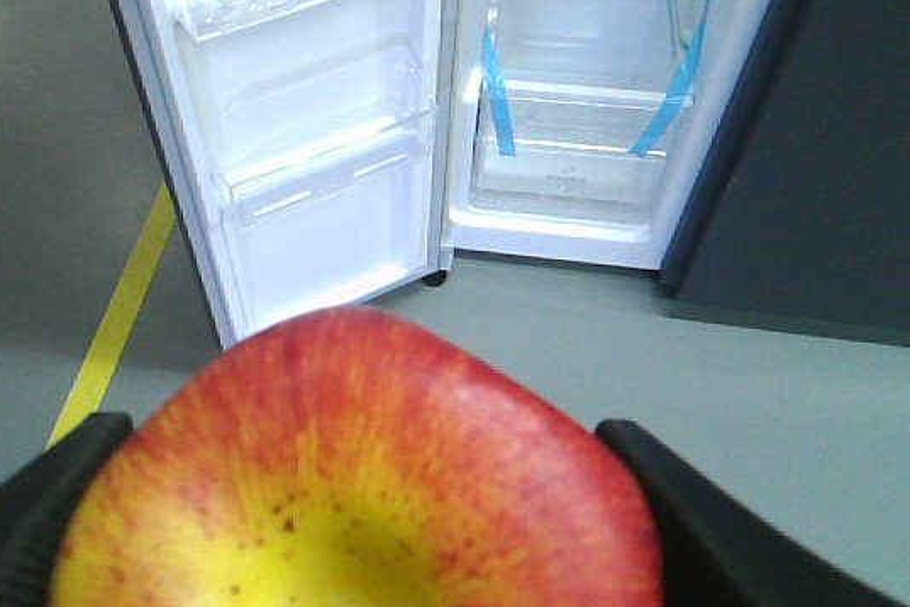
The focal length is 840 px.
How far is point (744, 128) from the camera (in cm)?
108.5
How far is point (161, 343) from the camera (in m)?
1.395
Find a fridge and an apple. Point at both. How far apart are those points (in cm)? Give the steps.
Fridge: at (392, 78), depth ≈ 102.9 cm
Apple: at (355, 516), depth ≈ 8.8 cm
Gap in the image plane ≈ 26.2 cm
Depth gap = 102.9 - 8.8 = 94.1 cm
Total distance = sqrt(gap in the image plane^2 + depth gap^2) = sqrt(26.2^2 + 94.1^2) = 97.7 cm
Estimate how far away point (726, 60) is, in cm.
109.0
